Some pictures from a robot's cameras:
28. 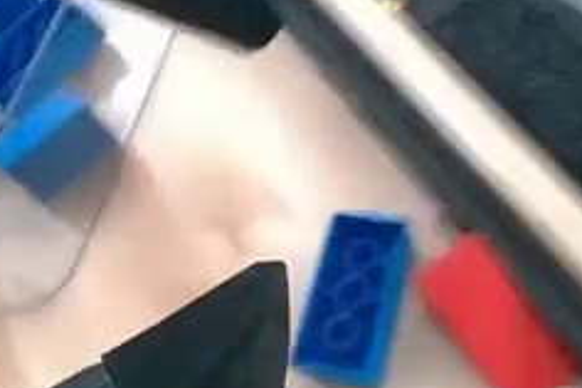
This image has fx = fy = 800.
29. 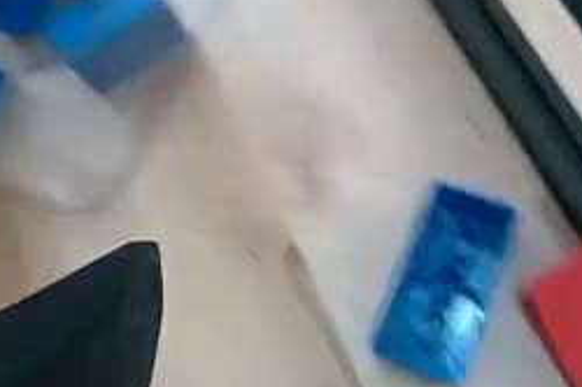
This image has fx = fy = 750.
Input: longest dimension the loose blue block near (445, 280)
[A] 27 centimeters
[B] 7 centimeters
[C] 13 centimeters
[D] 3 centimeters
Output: [B] 7 centimeters
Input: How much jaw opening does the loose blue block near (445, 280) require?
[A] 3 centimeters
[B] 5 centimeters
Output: [A] 3 centimeters
